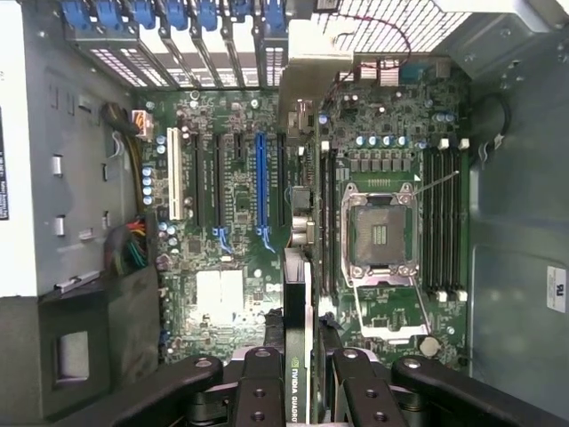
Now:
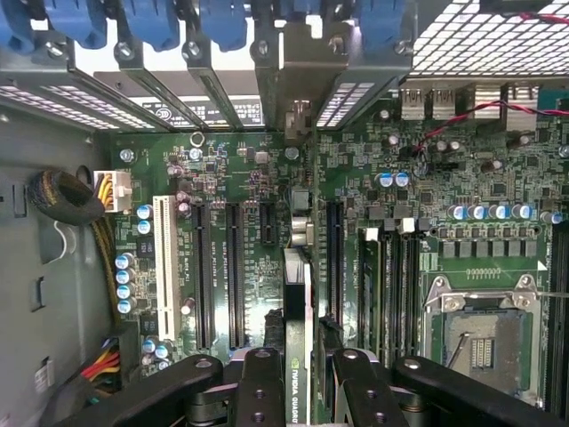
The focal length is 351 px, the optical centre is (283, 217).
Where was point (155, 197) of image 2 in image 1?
[168, 129]
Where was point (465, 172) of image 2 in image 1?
[365, 116]
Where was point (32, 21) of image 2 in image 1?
[122, 17]
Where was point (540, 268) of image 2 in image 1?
[416, 179]
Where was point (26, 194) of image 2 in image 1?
[100, 113]
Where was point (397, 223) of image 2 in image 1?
[320, 147]
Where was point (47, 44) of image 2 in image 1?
[128, 27]
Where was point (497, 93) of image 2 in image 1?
[374, 63]
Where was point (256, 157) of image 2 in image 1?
[232, 106]
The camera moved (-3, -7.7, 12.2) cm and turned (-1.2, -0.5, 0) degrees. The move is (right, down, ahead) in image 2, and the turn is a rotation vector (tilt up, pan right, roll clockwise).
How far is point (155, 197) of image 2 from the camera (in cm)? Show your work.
Match in image 1: (168, 129)
Lens distortion: small
Corrected for the turn = (168, 129) rotated by (1.2, 0.5, 0) degrees = (171, 121)
Parallax in y = 121 - 197 = -76 px
Pixels from centre = 121 - 217 = -96 px
Depth = (focal length * move down - pixels from centre * move ahead) / parallax = (351 * (-7.7) - (-96) * 12.2) / (-76) = (-2702.7 - (-1171.2)) / (-76) = -1531.5 / (-76) = 20.2 cm
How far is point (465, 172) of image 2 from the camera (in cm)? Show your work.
Match in image 1: (365, 116)
Lens distortion: small
Corrected for the turn = (365, 116) rotated by (1.2, 0.5, 0) degrees = (369, 108)
Parallax in x = 369 - 465 = -96 px
Pixels from centre = 369 - 283 = 86 px
Depth = (focal length * move right - pixels from centre * move ahead) / parallax = (351 * (-3) - 86 * 12.2) / (-96) = (-1053 - 1049.2) / (-96) = -2102.2 / (-96) = 21.9 cm
